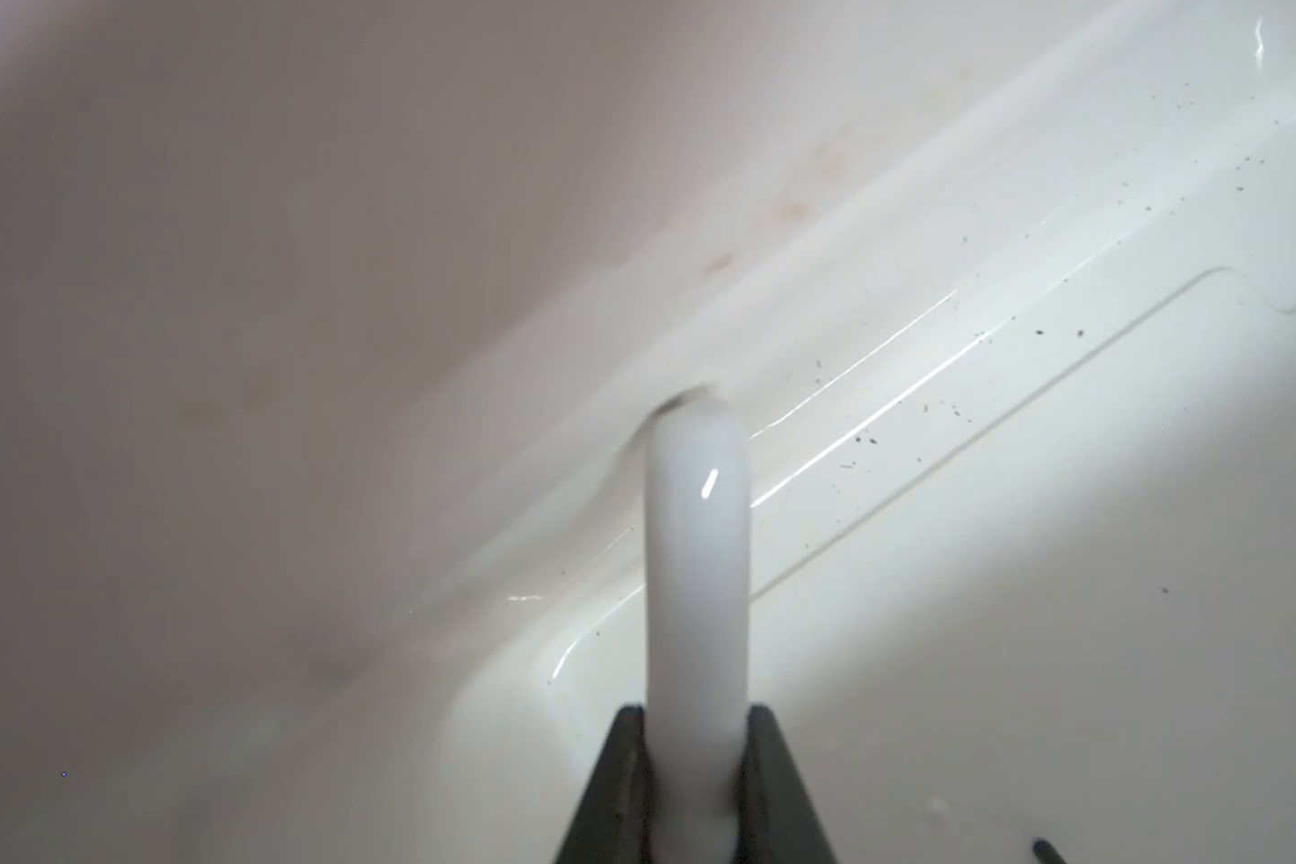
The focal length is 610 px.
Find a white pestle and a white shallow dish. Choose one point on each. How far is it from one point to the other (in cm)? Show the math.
White pestle: at (710, 727), depth ≈ 7.4 cm
White shallow dish: at (1150, 381), depth ≈ 15.7 cm
Offset in the image plane ≈ 12.3 cm
Depth offset = 15.7 - 7.4 = 8.3 cm
Straight-line distance = sqrt(offset in the image plane^2 + depth offset^2) = sqrt(12.3^2 + 8.3^2) = 14.8 cm
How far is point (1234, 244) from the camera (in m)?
0.16
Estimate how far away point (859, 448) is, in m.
0.17
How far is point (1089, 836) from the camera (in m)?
0.15
